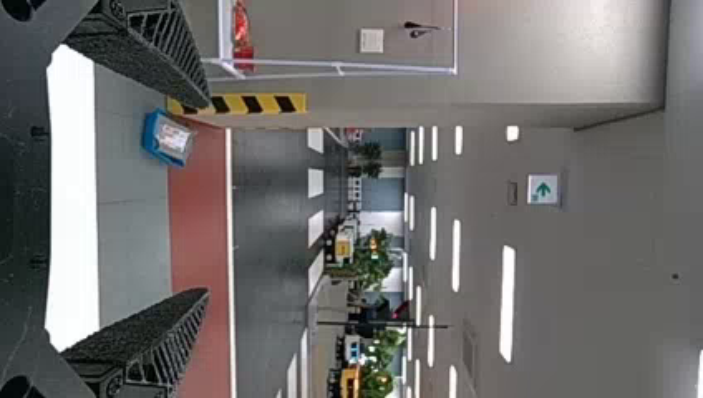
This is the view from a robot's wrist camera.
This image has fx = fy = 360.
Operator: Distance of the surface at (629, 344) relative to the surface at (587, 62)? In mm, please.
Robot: About 1653 mm.
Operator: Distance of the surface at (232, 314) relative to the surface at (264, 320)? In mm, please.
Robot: About 1004 mm.
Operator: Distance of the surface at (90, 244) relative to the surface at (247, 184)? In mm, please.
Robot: About 3034 mm.
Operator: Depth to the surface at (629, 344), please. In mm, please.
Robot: Around 2111 mm.
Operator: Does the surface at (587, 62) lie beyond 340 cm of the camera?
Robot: No
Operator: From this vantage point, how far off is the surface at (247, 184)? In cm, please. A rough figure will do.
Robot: Approximately 343 cm.
